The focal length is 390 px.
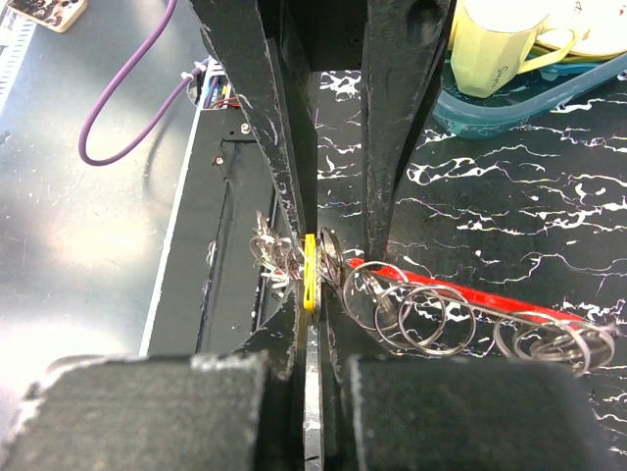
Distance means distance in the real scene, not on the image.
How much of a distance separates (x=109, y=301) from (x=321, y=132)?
1.101ft

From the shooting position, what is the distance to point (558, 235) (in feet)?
1.329

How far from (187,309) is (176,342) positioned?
0.038 metres

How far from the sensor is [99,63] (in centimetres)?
59.7

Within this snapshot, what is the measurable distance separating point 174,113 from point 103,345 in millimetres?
321

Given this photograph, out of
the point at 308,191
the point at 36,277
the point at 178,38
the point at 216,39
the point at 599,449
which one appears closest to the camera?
the point at 599,449

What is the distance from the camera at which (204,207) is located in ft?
1.576

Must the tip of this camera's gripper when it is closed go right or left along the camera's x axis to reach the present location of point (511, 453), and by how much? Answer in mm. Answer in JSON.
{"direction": "right", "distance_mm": 17}

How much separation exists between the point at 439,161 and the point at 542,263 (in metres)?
0.159

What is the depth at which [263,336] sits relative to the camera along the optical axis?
9.2cm

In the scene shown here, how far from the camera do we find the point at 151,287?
46.0 cm

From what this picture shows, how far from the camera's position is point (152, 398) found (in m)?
0.032

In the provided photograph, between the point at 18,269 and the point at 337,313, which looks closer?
the point at 337,313

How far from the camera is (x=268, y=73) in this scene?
103mm

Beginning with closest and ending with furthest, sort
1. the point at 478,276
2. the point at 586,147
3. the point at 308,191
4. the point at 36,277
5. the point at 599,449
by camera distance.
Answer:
the point at 599,449, the point at 308,191, the point at 478,276, the point at 586,147, the point at 36,277

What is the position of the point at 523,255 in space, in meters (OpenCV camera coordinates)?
(0.219, 0.017, 0.404)

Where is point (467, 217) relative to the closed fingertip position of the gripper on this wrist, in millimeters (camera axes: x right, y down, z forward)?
(170, -44, 278)

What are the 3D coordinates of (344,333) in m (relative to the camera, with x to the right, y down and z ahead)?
(0.007, 0.023, 0.093)

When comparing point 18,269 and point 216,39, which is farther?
point 18,269

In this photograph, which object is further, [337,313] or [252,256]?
[252,256]

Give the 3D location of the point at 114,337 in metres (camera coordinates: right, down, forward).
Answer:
(-0.239, 0.114, 0.447)

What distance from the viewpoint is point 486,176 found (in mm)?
439

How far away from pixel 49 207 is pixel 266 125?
541mm

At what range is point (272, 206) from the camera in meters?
0.461

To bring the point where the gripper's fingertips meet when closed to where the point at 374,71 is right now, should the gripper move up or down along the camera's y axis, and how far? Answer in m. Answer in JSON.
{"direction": "up", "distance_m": 0.062}

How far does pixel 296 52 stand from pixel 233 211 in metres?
0.361

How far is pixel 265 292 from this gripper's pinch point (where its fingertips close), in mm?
299
